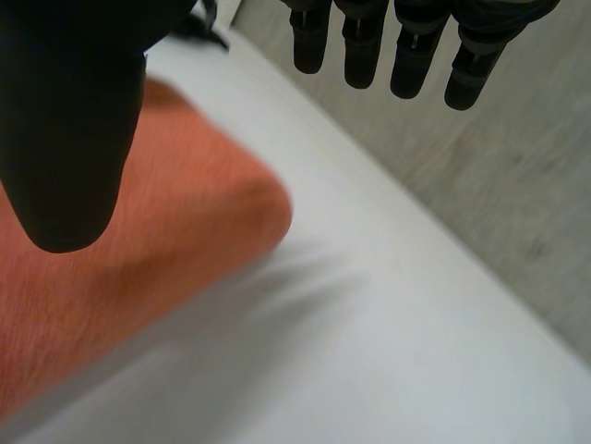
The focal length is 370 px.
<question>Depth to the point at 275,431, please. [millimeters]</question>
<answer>185</answer>
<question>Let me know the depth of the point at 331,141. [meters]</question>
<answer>0.605</answer>
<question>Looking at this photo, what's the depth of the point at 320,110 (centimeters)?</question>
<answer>73.0</answer>
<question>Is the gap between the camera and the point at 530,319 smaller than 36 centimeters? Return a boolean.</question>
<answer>False</answer>
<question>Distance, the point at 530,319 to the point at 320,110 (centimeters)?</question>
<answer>50.7</answer>
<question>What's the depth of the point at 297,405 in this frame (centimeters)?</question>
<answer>20.3</answer>
